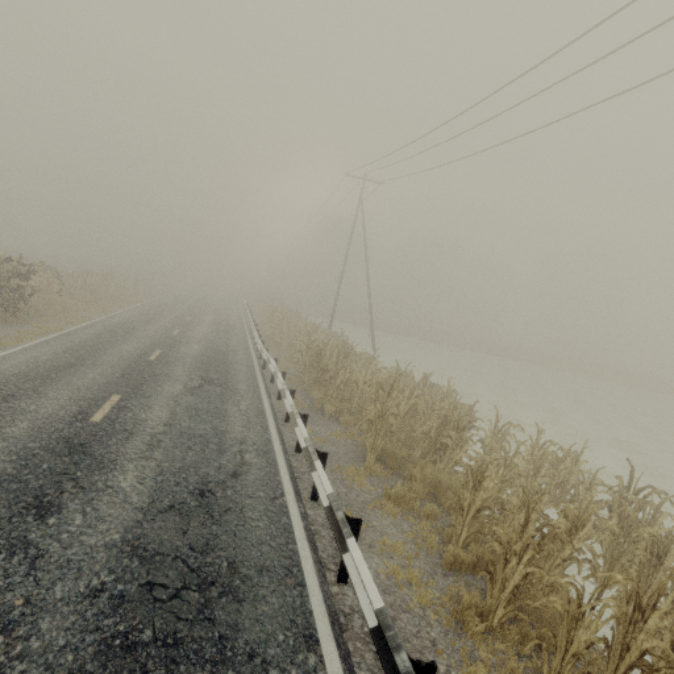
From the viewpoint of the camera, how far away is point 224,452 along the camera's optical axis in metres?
7.76

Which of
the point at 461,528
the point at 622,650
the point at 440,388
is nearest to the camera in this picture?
the point at 622,650

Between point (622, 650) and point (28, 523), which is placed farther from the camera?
point (28, 523)

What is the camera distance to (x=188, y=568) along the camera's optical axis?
4475 millimetres

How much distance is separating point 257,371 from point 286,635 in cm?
1189

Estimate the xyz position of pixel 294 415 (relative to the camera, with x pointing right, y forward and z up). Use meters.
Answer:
(-0.92, 8.66, -1.66)

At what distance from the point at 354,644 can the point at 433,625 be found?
115 centimetres

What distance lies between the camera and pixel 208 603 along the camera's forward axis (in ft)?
13.3

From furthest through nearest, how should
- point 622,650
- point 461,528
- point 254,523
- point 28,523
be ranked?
1. point 461,528
2. point 254,523
3. point 28,523
4. point 622,650

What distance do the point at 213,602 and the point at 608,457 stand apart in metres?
18.5

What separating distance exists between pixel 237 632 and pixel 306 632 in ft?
2.34

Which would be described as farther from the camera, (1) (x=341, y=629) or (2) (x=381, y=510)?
(2) (x=381, y=510)

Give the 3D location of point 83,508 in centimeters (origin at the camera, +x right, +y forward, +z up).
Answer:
(-324, 500, -220)

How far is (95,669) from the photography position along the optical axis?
3.06 metres

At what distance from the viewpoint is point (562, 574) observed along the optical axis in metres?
5.64

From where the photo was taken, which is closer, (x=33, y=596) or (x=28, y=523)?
(x=33, y=596)

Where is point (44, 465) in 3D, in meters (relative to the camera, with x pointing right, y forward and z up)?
(-4.31, 5.75, -1.89)

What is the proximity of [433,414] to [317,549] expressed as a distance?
6466mm

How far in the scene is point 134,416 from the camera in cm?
834
